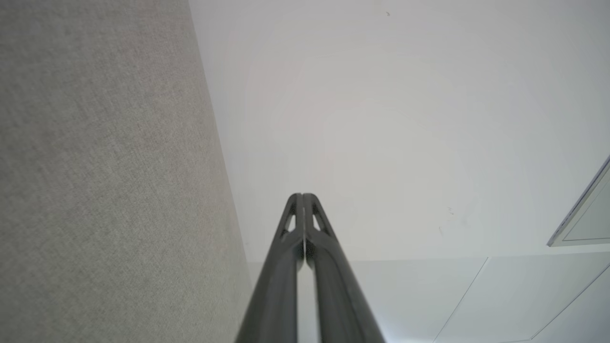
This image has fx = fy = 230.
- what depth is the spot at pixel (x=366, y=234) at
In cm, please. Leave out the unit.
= 69.6
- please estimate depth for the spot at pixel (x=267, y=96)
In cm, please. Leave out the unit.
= 52.0
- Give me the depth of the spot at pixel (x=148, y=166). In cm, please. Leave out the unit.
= 20.7
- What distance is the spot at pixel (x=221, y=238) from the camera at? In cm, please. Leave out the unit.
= 37.8
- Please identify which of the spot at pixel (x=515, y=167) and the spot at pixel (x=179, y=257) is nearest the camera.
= spot at pixel (x=179, y=257)
